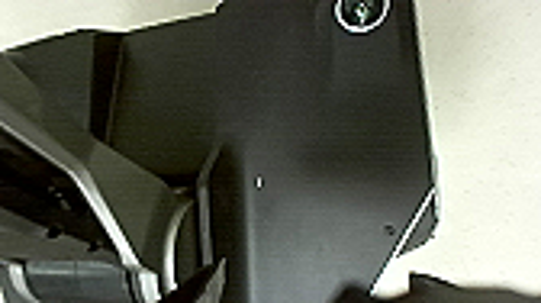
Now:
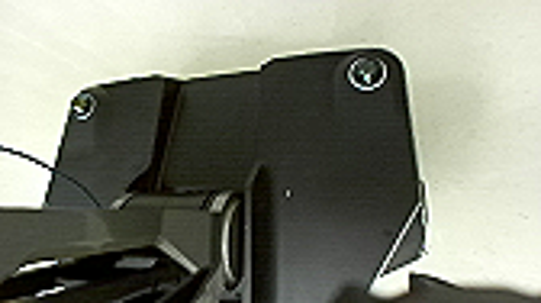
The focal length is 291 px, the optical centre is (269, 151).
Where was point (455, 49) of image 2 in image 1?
out of view
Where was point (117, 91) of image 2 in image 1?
[34, 52]
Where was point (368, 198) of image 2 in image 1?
[366, 183]
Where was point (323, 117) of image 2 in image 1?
[303, 74]
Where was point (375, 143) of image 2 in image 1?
[374, 107]
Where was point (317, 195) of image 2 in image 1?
[297, 182]
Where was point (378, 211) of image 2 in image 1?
[379, 200]
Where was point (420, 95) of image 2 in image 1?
[428, 32]
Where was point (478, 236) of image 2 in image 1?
[491, 201]
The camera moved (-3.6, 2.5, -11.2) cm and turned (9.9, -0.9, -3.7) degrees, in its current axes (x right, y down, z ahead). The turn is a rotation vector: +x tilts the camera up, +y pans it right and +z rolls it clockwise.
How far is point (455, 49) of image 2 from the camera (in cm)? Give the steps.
In image 1: out of view, so can't triangulate
Estimated depth ≈ 67.2 cm
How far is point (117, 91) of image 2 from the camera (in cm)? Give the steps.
In image 1: (34, 52)
Lens distortion: small
Without the rotation = (34, 52) rotated by (-9.9, 0.9, 3.7) degrees = (57, 93)
Disparity in x = 57 − 117 = -60 px
Pixels from centre = 57 − 269 = -212 px
Depth = (focal length × move right − pixels from centre × move ahead) / disparity = (291 × (-3.6) − (-212) × (-11.2)) / (-60) = (-1047.6 − 2374.4) / (-60) = -3422 / (-60) = 57.0 cm
